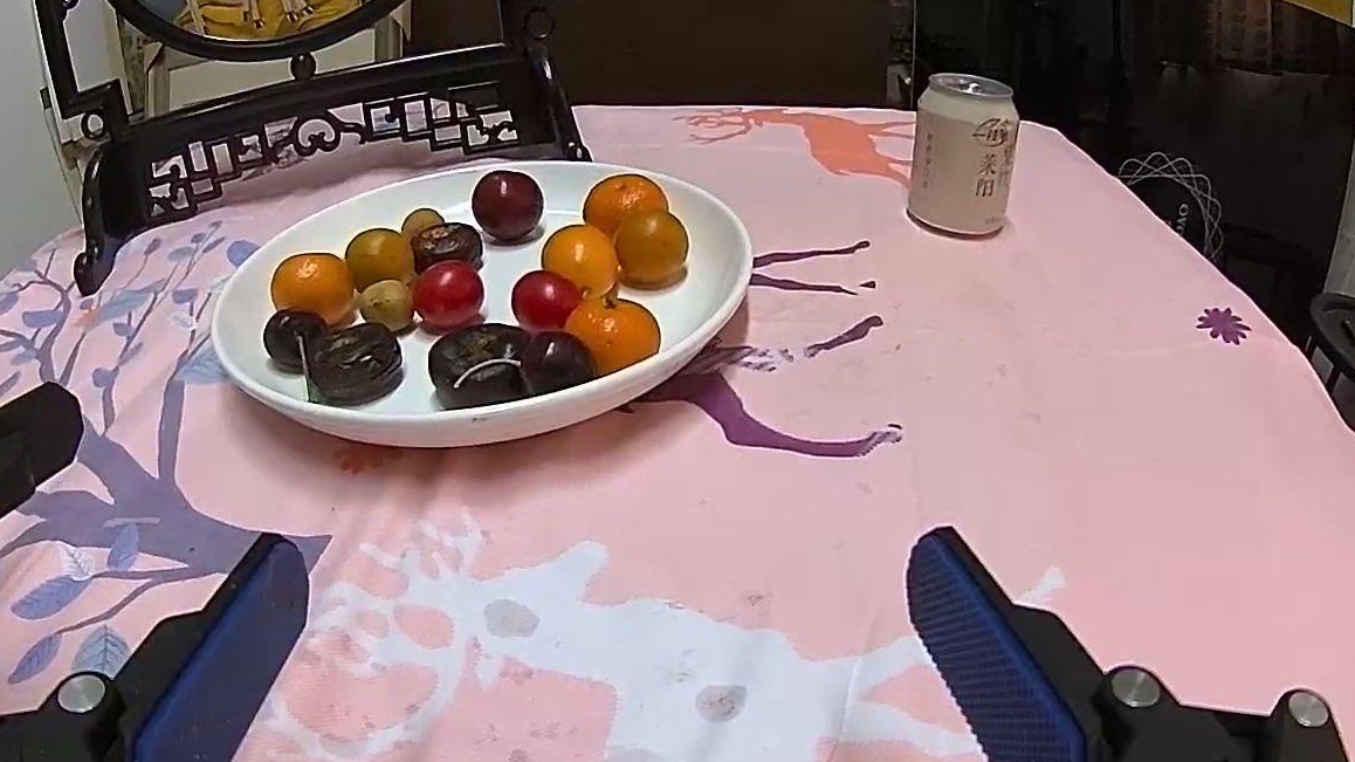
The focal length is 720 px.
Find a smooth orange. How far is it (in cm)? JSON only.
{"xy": [579, 252], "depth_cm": 33.0}
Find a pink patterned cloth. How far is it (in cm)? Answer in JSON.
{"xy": [606, 738], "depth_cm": 16.9}
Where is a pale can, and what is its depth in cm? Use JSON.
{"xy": [963, 115], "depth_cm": 36.5}
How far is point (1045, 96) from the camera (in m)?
0.978
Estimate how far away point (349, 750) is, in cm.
16.3
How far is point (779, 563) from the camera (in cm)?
21.5
